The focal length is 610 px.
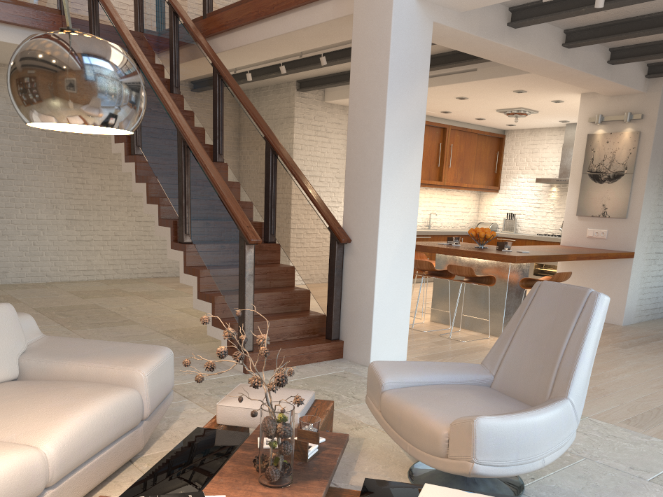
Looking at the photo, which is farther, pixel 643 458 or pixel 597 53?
pixel 597 53

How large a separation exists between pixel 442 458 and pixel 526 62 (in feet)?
16.0

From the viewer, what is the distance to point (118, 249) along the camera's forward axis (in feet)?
31.4

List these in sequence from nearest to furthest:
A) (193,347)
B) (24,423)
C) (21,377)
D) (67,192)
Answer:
1. (24,423)
2. (21,377)
3. (193,347)
4. (67,192)

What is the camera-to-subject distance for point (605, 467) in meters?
3.18

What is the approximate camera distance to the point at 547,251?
22.4ft

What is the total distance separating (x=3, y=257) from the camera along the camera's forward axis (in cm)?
856

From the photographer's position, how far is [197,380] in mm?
2100

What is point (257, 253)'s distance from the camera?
586cm

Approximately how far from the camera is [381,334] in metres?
5.10

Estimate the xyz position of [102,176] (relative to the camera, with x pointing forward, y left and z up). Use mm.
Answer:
(9377, 3385, 1033)

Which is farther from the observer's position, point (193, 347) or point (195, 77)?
point (195, 77)

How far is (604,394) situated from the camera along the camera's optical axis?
4.58 metres

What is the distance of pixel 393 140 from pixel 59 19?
15.3 feet

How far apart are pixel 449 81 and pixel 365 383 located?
4783mm

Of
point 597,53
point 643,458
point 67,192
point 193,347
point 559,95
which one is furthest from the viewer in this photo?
point 67,192

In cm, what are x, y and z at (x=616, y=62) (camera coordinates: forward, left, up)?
(684, -300, 192)

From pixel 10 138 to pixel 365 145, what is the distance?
578cm

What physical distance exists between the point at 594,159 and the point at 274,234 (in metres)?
4.43

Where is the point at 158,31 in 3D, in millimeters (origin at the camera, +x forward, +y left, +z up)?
(7746, 2031, 2507)

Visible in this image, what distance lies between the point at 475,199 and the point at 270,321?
836cm

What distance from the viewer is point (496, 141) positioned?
1218 cm
